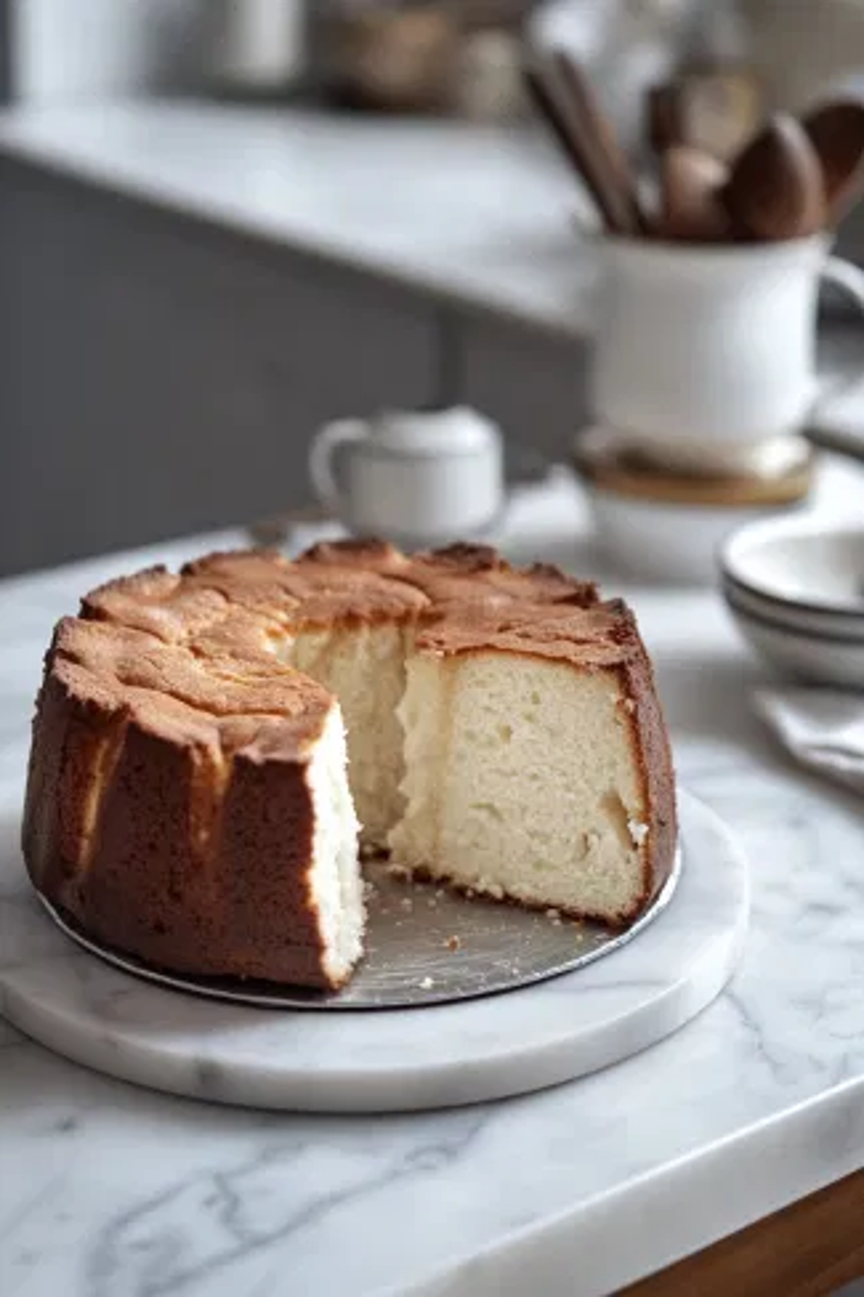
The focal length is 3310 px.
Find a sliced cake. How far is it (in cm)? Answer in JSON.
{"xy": [269, 756], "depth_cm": 119.2}
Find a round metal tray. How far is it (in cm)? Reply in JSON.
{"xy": [418, 947], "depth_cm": 124.4}
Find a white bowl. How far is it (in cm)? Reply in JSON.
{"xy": [665, 535], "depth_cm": 161.5}
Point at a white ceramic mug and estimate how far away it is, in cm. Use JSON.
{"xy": [410, 474], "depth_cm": 166.3}
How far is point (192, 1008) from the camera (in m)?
1.194
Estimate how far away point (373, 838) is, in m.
1.327
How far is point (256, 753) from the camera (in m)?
1.193
